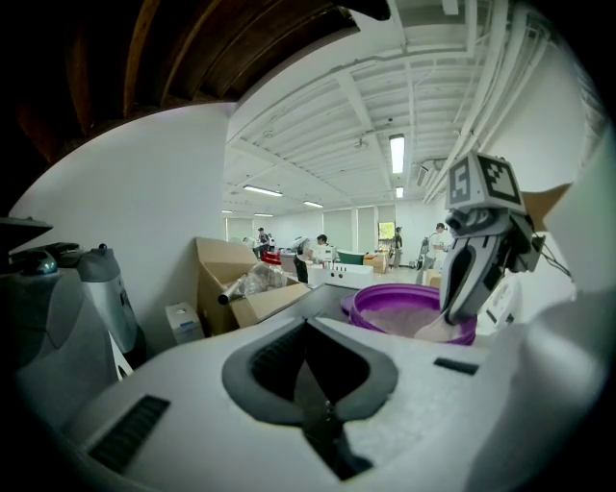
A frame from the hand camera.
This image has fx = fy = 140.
1. Can you tell me whether pixel x=386, y=278 or pixel x=253, y=135 is closer to the camera?
pixel x=253, y=135
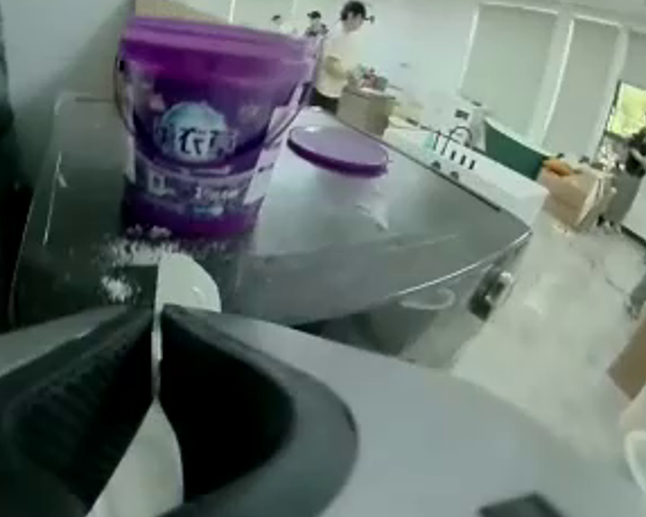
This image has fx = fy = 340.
2. Can you tell me whether pixel x=44, y=98 or pixel x=41, y=190 is closer to the camera?
pixel x=41, y=190
